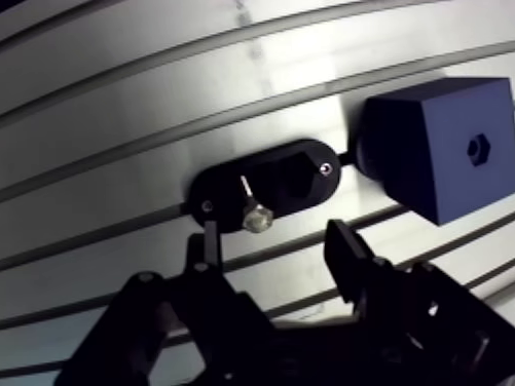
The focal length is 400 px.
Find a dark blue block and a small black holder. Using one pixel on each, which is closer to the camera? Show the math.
Dark blue block: pixel (437, 150), depth ≈ 18.8 cm
Small black holder: pixel (290, 171), depth ≈ 25.1 cm
Compare the depths: 18.8 < 25.1
Closer: dark blue block
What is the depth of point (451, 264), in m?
0.286
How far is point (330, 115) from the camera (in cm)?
25.3
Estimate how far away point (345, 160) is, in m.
0.263
